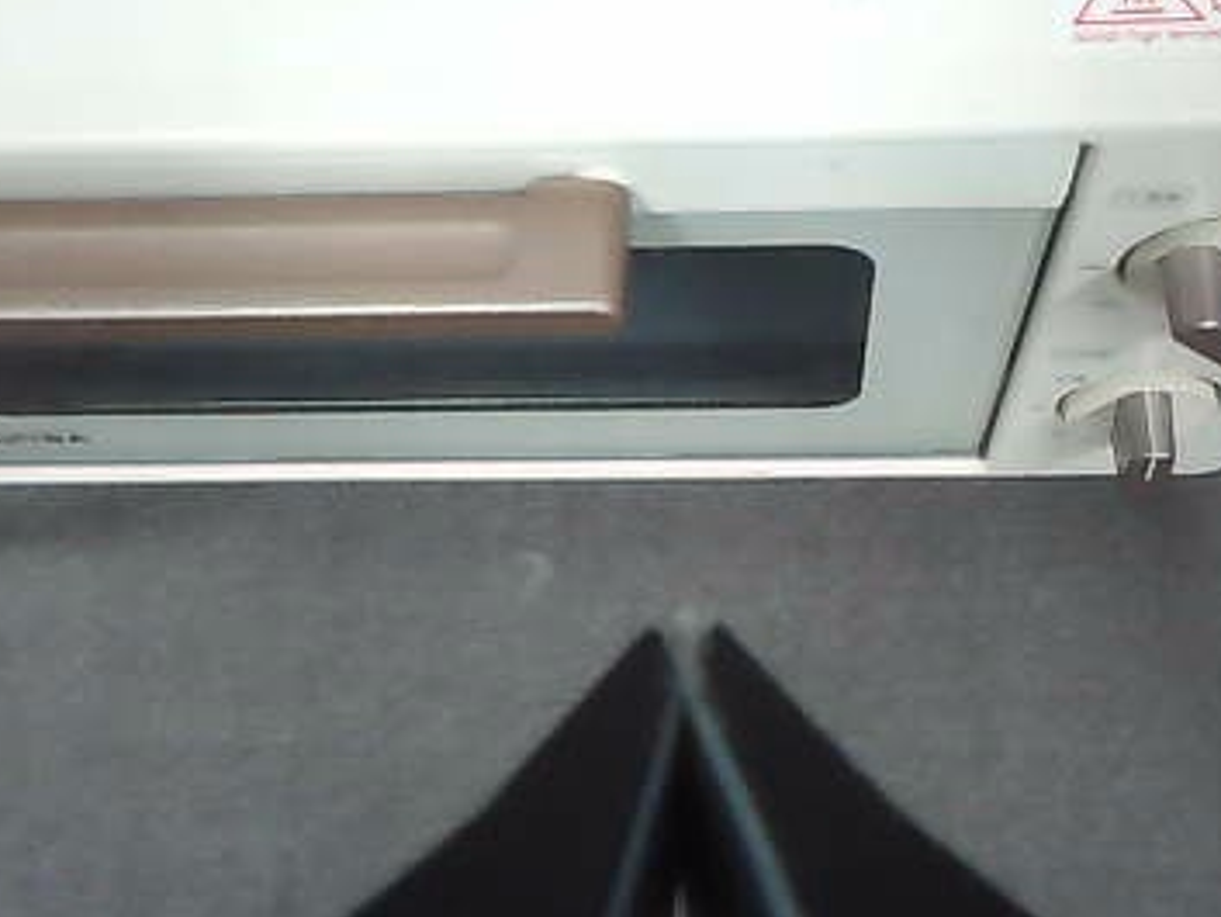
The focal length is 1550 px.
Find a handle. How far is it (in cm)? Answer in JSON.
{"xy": [451, 264], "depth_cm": 26.6}
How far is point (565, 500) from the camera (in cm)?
45.1
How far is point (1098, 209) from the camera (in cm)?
28.1
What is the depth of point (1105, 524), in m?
0.442
